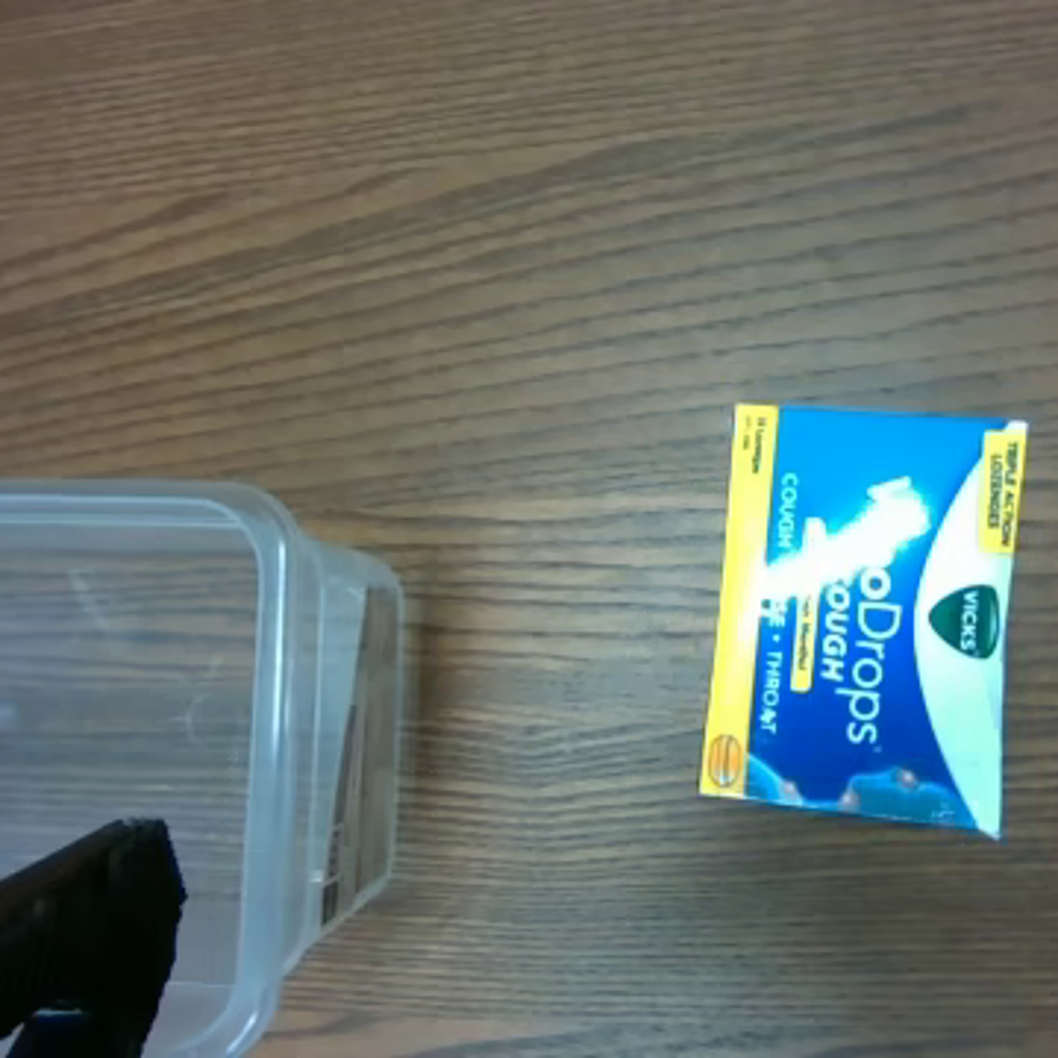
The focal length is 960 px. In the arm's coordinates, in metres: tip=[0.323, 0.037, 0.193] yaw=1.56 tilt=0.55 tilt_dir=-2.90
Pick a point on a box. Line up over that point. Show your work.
Box: pixel (871, 530)
Going straight down, the gripper lands at: (714, 713)
Gap right in the picture ≈ 0.044 m
Gap up in the picture ≈ 0.051 m
Picture right, in the arm's axes = (cos(yaw), sin(yaw)) = (cos(1.56), sin(1.56)) = (0.011, 1.000)
Picture up, in the arm's axes = (-sin(yaw), cos(yaw)) = (-1.000, 0.011)
Move = gap right · picture right + gap up · picture up = 0.044 · (0.011, 1.000) + 0.051 · (-1.000, 0.011) = (-0.051, 0.045) m
New position = tip + move = (0.323, 0.037) + (-0.051, 0.045) = (0.272, 0.082) m
Distance to move = √((-0.051)² + 0.045²) = 0.068 m
Already lined up (within 0.02 m)? 0.068 ≥ 0.02, so no
